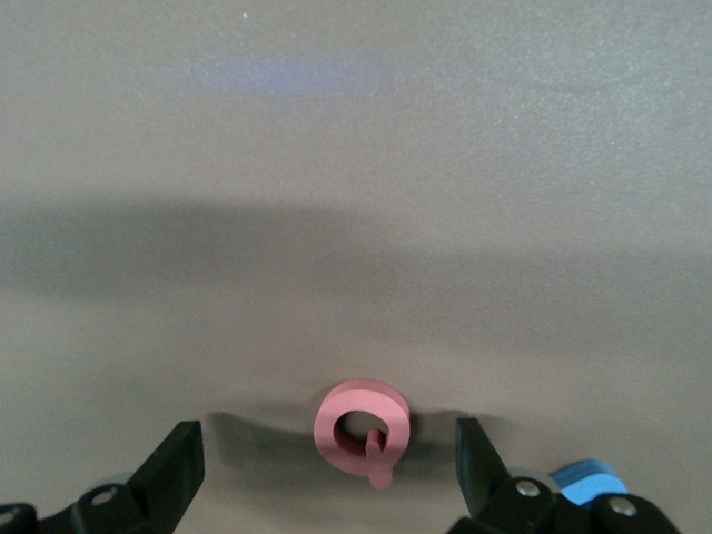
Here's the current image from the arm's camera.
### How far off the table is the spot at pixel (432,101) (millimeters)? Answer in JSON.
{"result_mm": 0}

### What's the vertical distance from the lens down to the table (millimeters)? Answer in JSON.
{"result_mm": 136}

